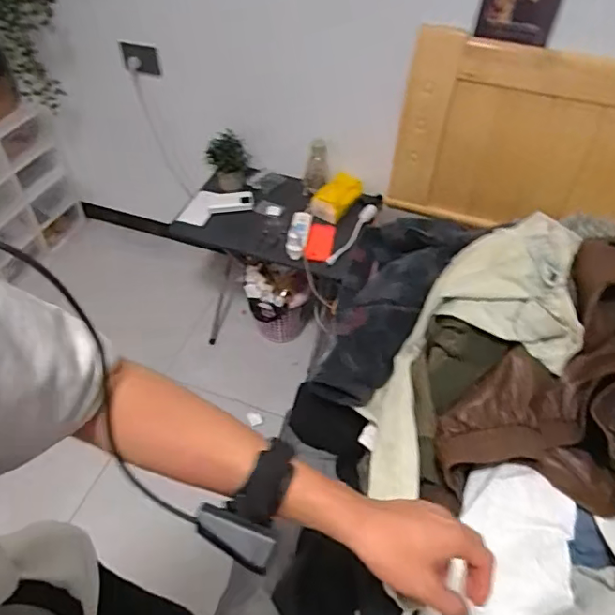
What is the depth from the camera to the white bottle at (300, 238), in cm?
155.8
